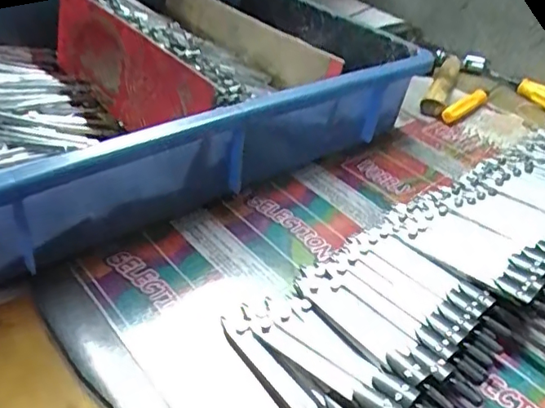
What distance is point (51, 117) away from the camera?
17.05 inches

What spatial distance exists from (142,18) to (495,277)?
34.0 cm

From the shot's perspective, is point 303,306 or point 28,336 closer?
point 28,336

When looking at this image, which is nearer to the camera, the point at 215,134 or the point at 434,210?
the point at 215,134

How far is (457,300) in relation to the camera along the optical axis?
12.65 inches

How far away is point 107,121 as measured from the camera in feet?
1.524

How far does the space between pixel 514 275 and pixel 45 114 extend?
0.359m

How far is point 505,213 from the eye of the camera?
388mm

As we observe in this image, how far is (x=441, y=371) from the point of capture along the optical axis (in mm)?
277

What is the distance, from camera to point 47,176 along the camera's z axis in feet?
0.923

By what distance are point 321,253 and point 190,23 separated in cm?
26.5

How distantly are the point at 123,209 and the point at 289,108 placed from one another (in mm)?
133

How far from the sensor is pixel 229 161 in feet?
1.246

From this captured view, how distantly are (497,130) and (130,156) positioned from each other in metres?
0.373

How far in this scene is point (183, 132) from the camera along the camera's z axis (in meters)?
0.334

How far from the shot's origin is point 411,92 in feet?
1.850

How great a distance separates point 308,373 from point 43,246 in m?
0.171

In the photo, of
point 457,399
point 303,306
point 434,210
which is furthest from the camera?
point 434,210

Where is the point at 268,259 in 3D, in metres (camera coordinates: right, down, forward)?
(-0.003, 0.037, 0.364)

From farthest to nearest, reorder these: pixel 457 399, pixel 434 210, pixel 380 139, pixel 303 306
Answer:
1. pixel 380 139
2. pixel 434 210
3. pixel 303 306
4. pixel 457 399

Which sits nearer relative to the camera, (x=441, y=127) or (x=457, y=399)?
(x=457, y=399)

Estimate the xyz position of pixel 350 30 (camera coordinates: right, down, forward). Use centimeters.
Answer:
(7.3, -16.2, 50.9)

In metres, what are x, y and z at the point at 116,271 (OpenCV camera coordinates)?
(-0.098, 0.042, 0.341)
